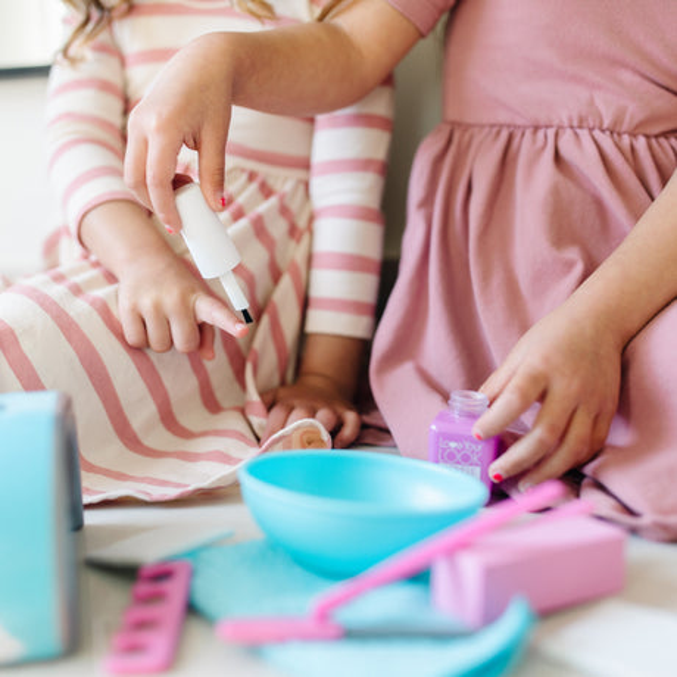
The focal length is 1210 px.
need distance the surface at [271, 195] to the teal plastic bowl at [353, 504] around 0.449 metres
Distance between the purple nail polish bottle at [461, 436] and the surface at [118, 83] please around 0.441 metres
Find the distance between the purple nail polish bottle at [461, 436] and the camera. around 0.694 metres
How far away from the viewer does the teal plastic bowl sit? around 0.541 metres
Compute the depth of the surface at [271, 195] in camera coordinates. around 0.946 metres
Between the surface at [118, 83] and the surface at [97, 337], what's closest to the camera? the surface at [97, 337]
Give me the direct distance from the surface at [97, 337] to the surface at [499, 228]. around 0.282 metres
